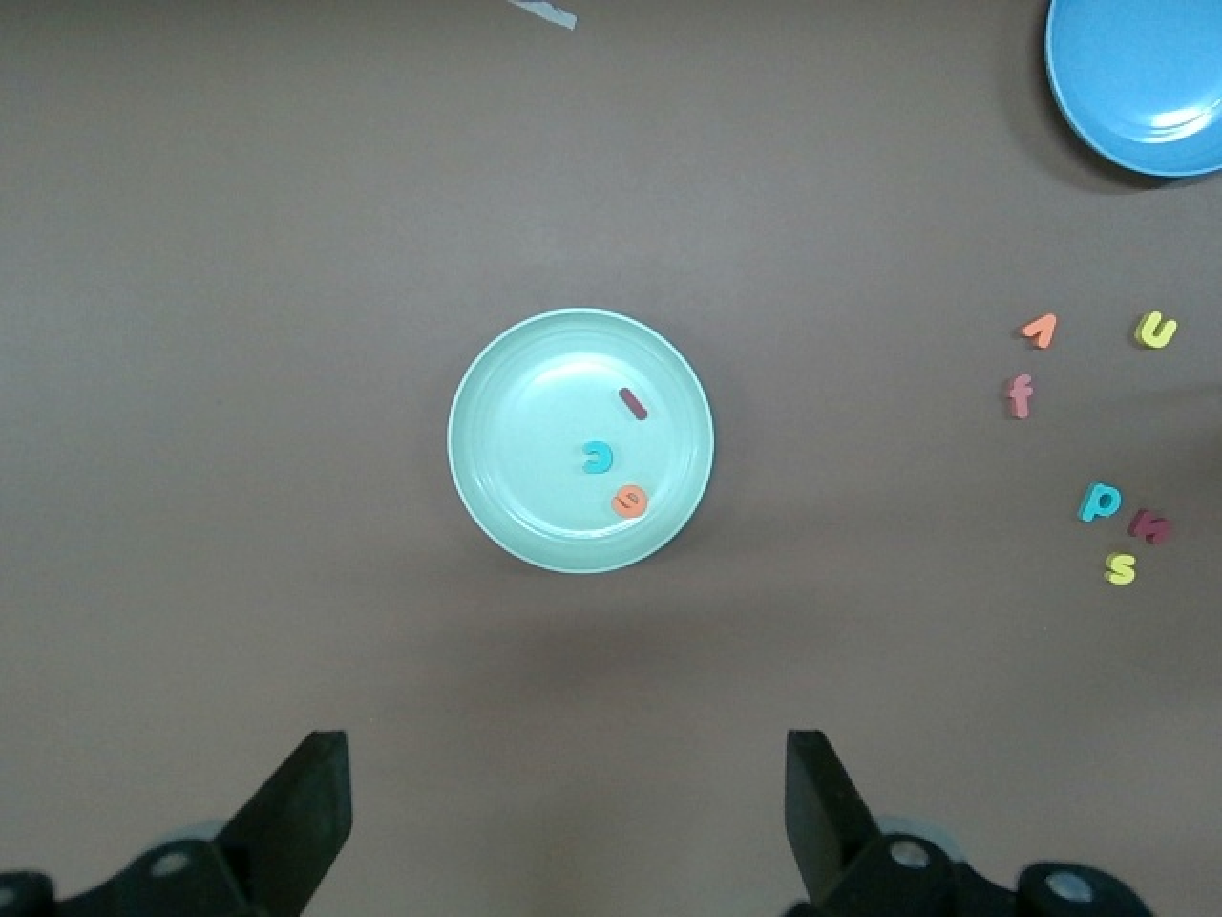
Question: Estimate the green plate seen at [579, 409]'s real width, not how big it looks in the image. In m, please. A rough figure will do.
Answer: 0.20 m.

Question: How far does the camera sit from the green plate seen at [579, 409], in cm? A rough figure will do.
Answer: 56 cm.

